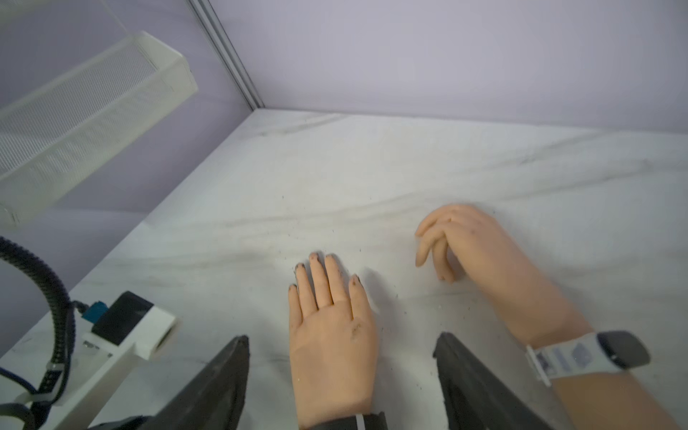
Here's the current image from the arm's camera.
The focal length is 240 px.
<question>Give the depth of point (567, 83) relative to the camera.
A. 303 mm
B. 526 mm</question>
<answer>A.</answer>
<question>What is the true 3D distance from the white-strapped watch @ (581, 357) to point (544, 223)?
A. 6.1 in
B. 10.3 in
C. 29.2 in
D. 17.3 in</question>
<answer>A.</answer>
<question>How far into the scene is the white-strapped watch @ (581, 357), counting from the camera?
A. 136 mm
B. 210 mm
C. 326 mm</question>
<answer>A.</answer>
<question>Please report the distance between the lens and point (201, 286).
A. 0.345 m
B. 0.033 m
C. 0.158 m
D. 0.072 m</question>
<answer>A.</answer>
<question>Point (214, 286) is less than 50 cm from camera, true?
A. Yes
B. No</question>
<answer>A.</answer>
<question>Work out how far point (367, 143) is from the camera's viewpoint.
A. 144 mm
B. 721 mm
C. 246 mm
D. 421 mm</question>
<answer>D.</answer>
